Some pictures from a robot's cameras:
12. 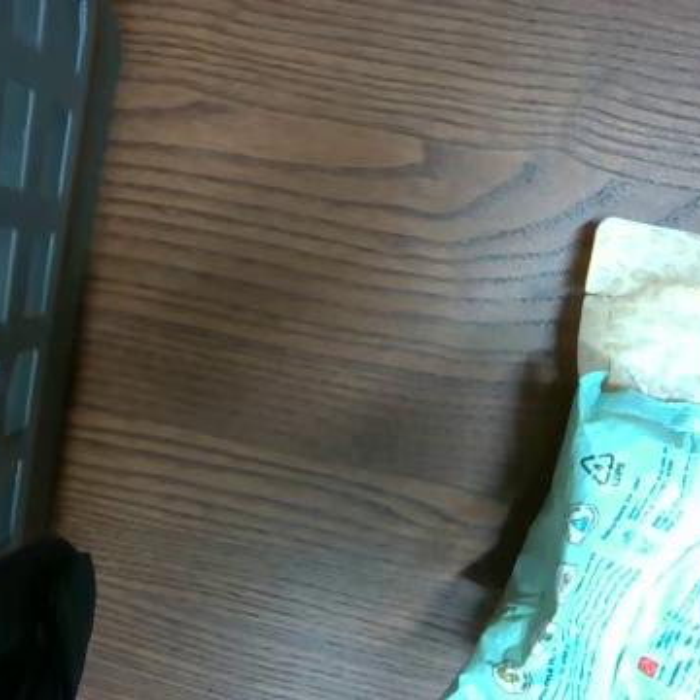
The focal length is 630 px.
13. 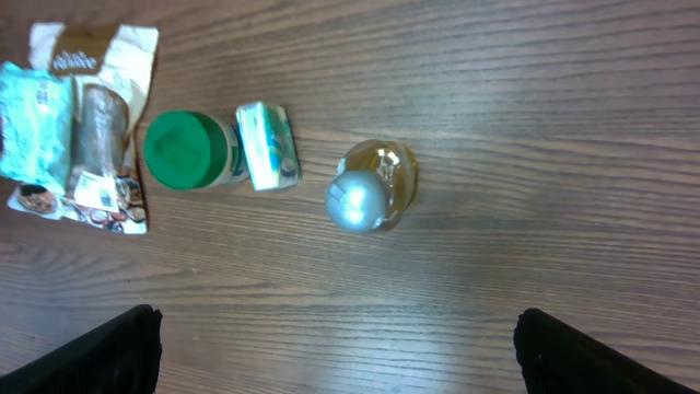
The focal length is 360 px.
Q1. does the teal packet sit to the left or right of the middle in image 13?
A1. left

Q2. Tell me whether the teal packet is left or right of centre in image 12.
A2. right

